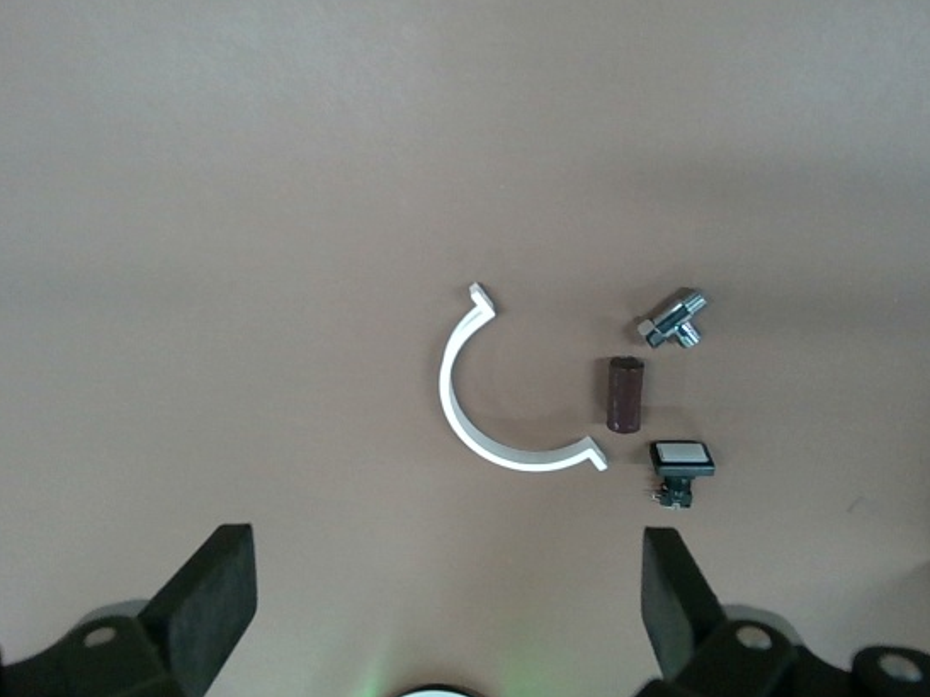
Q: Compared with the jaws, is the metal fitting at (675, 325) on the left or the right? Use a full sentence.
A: To center on the metal fitting at (675, 325), the arm must translate right.
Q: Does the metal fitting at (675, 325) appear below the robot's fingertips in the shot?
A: No.
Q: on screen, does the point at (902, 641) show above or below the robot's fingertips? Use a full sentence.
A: In the image, the point at (902, 641) is below the robot's fingertips.
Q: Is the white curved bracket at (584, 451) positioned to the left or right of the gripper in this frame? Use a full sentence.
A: In this image, the white curved bracket at (584, 451) sits on the gripper's right.
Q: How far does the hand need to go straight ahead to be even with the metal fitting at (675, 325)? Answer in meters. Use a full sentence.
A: To be level with the metal fitting at (675, 325), the gripper must still advance 0.384 m.
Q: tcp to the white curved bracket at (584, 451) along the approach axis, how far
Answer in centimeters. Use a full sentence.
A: Looking down the gripper's axis, the fingertips are behind the white curved bracket at (584, 451) by 41.3 cm.
